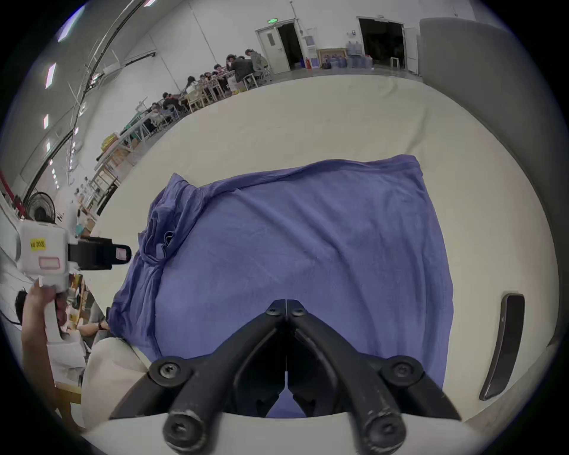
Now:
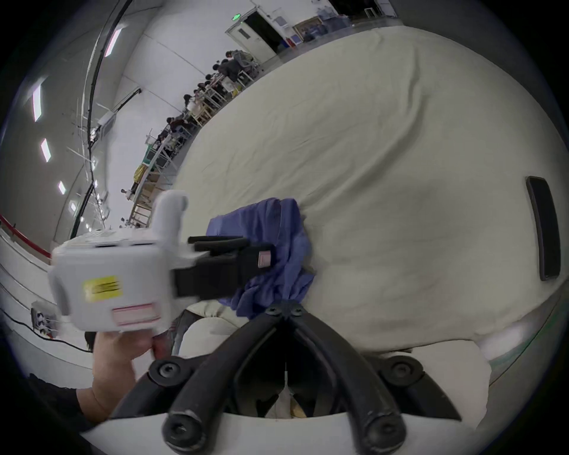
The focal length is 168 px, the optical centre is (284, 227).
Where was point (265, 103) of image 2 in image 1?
[248, 113]
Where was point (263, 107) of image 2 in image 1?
[244, 117]
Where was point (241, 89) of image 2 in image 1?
[243, 91]
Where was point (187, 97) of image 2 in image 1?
[191, 79]
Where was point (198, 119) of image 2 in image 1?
[192, 105]
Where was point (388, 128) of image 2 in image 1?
[366, 191]
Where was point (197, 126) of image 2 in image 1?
[188, 111]
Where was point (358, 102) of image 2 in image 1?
[342, 145]
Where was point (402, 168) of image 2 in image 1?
[364, 255]
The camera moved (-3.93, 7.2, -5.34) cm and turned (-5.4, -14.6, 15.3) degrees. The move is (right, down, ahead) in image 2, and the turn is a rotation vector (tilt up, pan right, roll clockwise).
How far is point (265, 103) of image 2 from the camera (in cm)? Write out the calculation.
Match in image 1: (248, 113)
Lens distortion: too large to triangulate
Estimated depth: about 59.4 cm
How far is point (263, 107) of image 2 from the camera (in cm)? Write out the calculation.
Match in image 1: (244, 117)
Lens distortion: too large to triangulate
Estimated depth: about 57.8 cm
